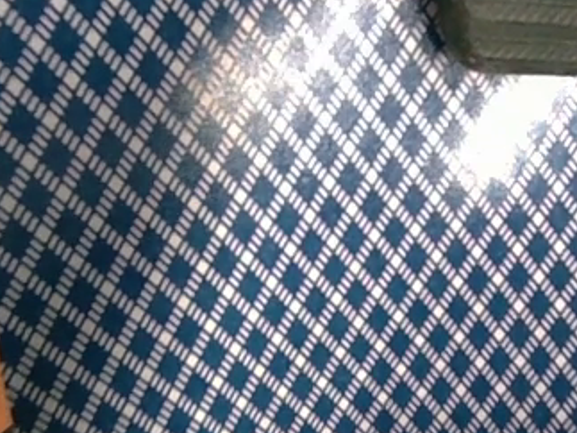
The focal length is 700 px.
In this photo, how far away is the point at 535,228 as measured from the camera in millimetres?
68

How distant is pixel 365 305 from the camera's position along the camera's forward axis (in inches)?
2.73

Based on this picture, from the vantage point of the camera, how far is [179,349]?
69 mm

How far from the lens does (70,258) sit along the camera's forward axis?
0.07m

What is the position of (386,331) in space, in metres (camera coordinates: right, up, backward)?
(0.010, -0.011, -0.070)

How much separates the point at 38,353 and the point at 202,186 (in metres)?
0.02

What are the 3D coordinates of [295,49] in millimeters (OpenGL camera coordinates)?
(1, 15, -63)

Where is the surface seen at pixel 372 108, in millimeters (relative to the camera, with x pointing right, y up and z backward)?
(8, 10, -65)

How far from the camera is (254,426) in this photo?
7.2 centimetres

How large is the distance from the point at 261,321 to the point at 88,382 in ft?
0.06

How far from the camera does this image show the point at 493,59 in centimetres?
6.0

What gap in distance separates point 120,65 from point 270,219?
19 mm

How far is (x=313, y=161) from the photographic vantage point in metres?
0.07

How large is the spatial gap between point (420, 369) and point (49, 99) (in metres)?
0.04

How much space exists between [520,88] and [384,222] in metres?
0.02

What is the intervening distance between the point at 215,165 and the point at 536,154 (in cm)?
3.1

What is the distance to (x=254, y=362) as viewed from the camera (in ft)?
0.23

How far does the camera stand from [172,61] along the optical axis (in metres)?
0.06
